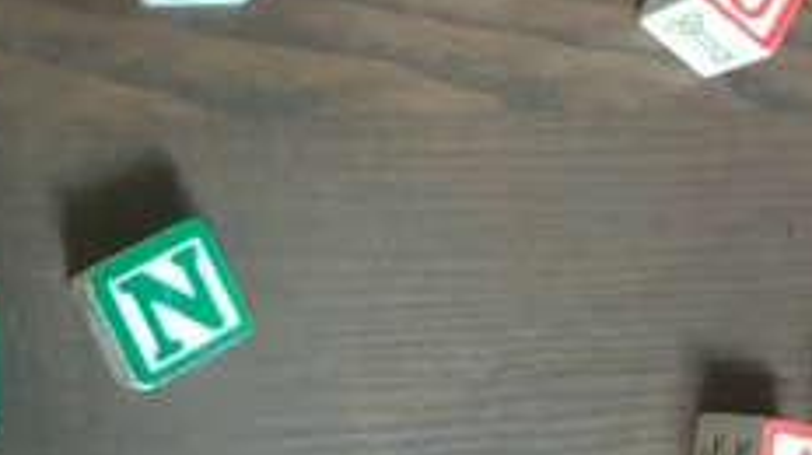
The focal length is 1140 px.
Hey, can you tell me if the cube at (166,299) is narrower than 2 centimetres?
No
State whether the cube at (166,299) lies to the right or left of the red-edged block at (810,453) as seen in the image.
Left
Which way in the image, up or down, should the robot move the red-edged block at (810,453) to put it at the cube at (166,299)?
Up
